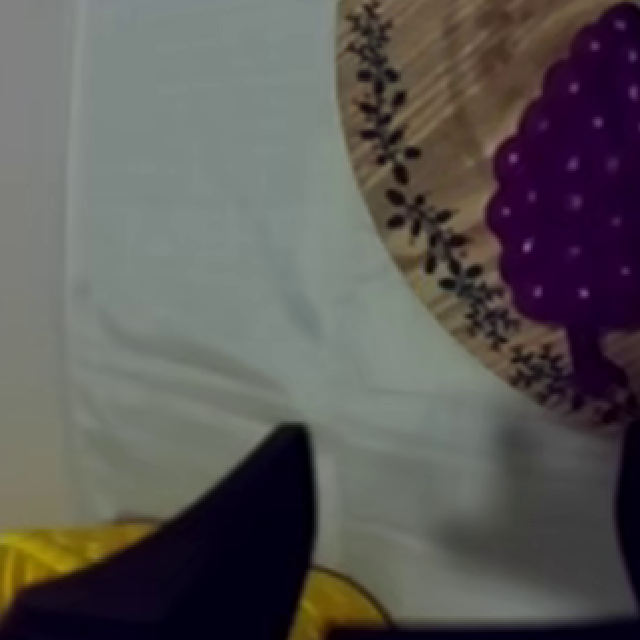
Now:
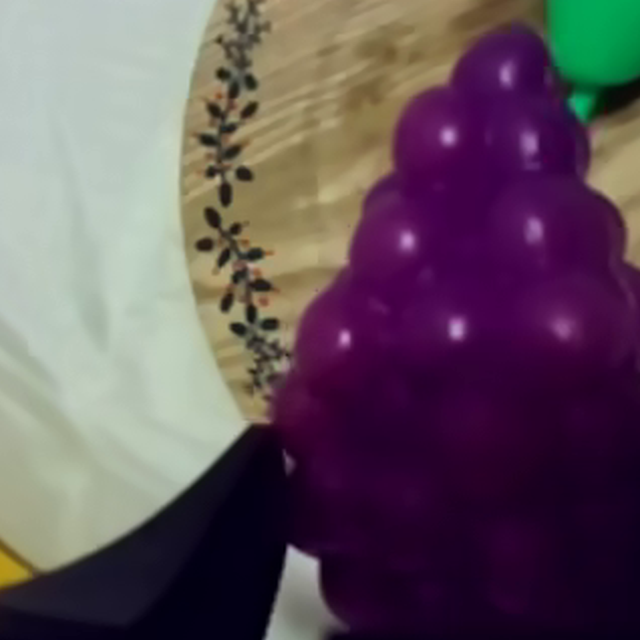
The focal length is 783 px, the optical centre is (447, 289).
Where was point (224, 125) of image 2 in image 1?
[380, 118]
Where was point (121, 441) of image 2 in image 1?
[359, 418]
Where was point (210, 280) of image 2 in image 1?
[409, 250]
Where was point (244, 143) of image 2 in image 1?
[403, 127]
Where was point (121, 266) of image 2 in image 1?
[318, 266]
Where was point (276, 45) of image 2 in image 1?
[404, 38]
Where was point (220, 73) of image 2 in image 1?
[362, 75]
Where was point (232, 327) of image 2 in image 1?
[441, 283]
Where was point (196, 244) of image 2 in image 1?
[387, 224]
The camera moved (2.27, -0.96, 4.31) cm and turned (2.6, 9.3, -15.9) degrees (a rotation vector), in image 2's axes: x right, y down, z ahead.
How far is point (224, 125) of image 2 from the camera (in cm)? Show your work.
Match in image 1: (380, 118)
Lens distortion: too large to triangulate
Estimated depth ≈ 28.6 cm
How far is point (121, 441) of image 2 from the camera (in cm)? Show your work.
Match in image 1: (359, 418)
Lens distortion: too large to triangulate
Estimated depth ≈ 31.1 cm
